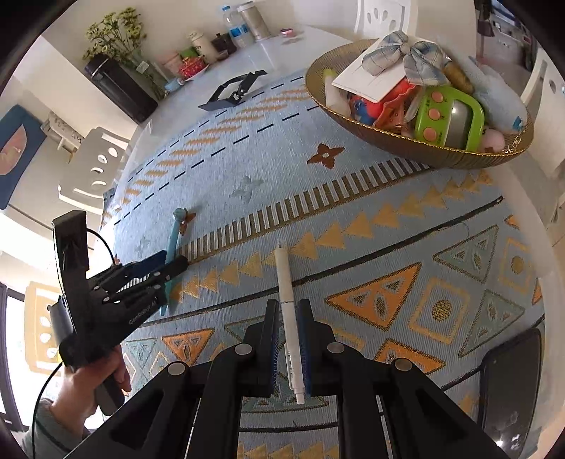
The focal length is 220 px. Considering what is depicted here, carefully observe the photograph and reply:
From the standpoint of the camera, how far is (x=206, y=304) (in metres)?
0.214

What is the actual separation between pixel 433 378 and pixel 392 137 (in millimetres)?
184

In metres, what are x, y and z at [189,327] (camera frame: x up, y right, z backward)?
(-0.085, -0.104, -0.212)

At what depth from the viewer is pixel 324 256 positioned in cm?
18.7

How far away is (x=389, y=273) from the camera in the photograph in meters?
0.162

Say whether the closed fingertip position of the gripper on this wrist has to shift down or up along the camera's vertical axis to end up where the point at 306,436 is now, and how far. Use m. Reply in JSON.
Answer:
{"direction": "down", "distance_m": 0.122}

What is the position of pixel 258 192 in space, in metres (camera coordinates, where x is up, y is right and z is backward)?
(0.065, -0.030, -0.239)

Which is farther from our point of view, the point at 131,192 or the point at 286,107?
the point at 131,192

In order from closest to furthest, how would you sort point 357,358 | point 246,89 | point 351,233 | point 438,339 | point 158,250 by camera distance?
point 357,358
point 438,339
point 351,233
point 158,250
point 246,89

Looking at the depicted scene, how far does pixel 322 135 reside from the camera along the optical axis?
23.7 centimetres

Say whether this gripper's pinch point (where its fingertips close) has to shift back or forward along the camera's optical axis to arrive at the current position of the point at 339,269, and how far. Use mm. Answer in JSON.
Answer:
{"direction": "forward", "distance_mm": 49}

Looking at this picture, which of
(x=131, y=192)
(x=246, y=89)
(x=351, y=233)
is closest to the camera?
(x=351, y=233)

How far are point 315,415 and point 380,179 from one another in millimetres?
223

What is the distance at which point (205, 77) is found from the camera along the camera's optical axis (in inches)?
20.92

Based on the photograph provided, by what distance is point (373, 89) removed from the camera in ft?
0.441

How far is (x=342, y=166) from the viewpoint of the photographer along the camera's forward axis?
21.2 cm

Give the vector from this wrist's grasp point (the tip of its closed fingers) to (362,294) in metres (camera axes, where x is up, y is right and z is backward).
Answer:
(0.001, 0.061, -0.035)

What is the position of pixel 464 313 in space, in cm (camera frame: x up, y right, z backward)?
(-5.0, 14.5, -12.6)

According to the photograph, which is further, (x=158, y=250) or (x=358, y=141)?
(x=158, y=250)

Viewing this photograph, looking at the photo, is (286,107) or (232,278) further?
(286,107)

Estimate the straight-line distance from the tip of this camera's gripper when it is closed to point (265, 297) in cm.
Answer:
6.7

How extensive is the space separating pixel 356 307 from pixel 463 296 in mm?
95

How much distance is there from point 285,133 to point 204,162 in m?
0.133

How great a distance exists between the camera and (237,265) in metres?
0.216

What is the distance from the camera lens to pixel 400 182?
0.183 meters

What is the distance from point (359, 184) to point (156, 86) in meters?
0.932

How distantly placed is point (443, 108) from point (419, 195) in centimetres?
8.7
